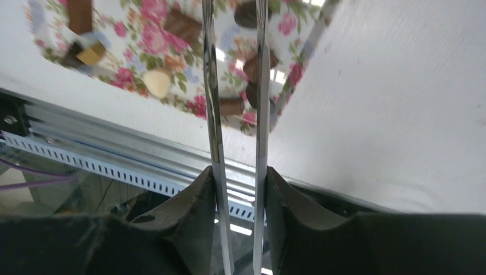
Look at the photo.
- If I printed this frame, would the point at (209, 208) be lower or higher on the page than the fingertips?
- lower
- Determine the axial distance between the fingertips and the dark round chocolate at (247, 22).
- approximately 16.0 cm
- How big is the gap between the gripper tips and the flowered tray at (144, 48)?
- approximately 20.8 cm
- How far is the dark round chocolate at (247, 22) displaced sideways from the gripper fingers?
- right 0.5 cm
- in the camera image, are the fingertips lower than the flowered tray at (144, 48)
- yes
